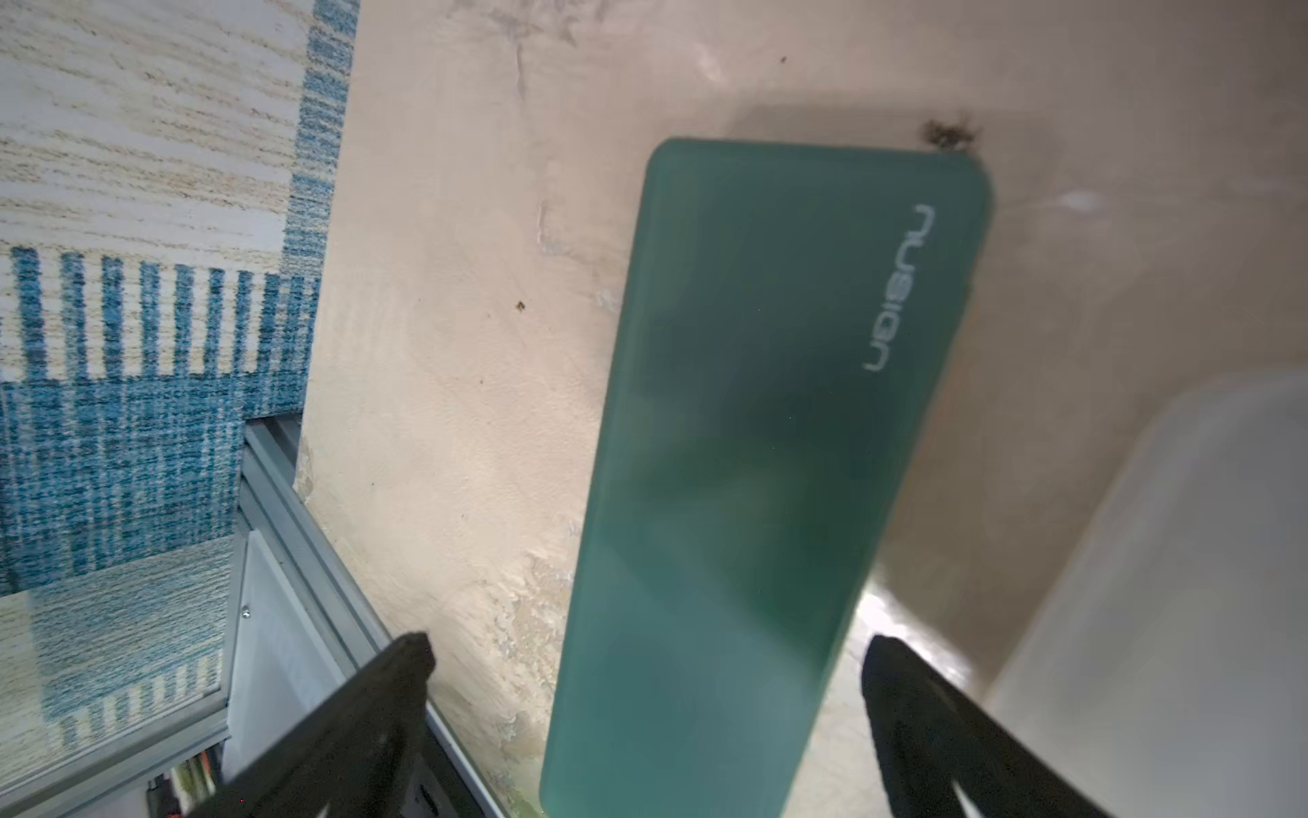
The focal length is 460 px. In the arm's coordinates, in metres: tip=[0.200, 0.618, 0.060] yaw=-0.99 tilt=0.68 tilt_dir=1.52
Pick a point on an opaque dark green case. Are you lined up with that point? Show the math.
Opaque dark green case: pixel (806, 253)
Where the gripper would land if it went straight down: (689, 626)
Gap right in the picture ≈ 0.025 m
Gap up in the picture ≈ 0.078 m
Picture right, in the arm's axes = (cos(yaw), sin(yaw)) = (cos(-0.99), sin(-0.99)) = (0.549, -0.836)
Picture up, in the arm's axes = (-sin(yaw), cos(yaw)) = (0.836, 0.549)
Move = gap right × picture right + gap up × picture up = 0.025 × (0.549, -0.836) + 0.078 × (0.836, 0.549) = (0.079, 0.022) m
New position = tip + move = (0.200, 0.618) + (0.079, 0.022) = (0.279, 0.640) m
Distance to move = √(0.079² + 0.022²) = 0.082 m
Lined up (within 0.02 m)? 0.082 ≥ 0.02, so no
